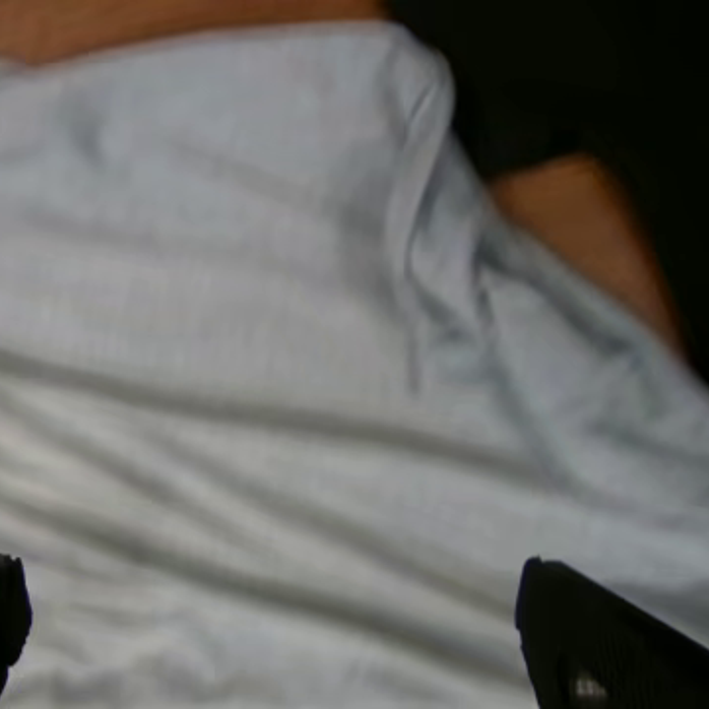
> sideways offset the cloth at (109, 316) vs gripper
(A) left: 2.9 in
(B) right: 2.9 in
A
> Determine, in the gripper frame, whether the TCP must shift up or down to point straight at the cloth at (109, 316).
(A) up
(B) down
B
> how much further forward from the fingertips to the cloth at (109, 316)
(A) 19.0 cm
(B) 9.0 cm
A
